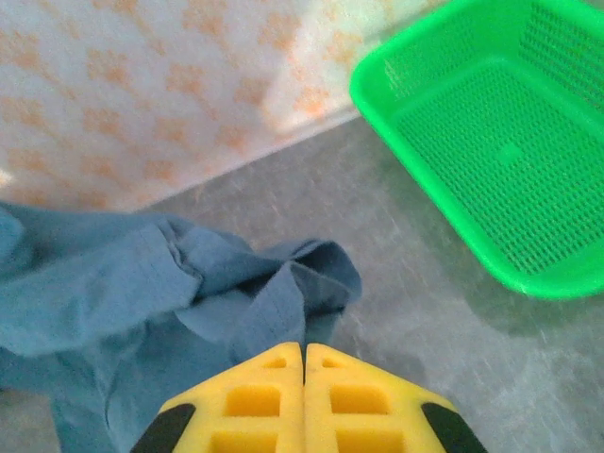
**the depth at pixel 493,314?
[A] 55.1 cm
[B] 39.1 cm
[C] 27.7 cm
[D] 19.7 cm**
[B] 39.1 cm

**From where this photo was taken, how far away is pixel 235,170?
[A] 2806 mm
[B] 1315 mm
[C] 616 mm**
[C] 616 mm

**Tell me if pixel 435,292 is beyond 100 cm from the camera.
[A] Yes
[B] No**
[B] No

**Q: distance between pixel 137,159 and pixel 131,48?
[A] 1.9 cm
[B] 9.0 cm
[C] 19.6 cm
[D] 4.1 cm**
[C] 19.6 cm

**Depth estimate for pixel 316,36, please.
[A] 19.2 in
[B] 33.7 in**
[A] 19.2 in

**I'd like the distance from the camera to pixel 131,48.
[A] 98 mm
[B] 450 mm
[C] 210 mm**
[B] 450 mm

